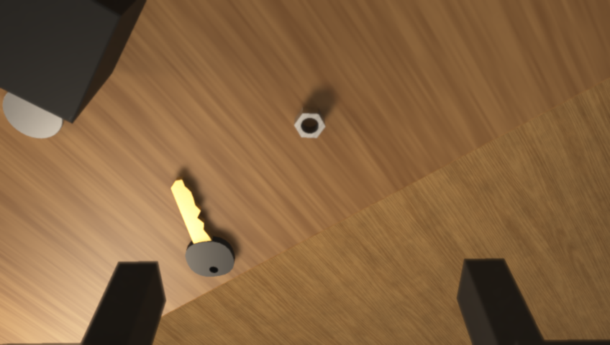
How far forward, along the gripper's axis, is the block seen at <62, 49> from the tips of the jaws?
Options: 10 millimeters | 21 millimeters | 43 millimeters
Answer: 43 millimeters
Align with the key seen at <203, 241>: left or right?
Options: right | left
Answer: left
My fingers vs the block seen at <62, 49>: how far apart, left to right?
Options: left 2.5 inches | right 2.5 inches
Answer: left 2.5 inches
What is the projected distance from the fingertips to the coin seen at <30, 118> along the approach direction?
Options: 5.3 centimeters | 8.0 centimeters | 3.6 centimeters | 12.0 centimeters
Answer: 8.0 centimeters
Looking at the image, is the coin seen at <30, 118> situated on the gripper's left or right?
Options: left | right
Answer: left
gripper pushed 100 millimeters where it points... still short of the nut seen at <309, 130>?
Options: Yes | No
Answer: No
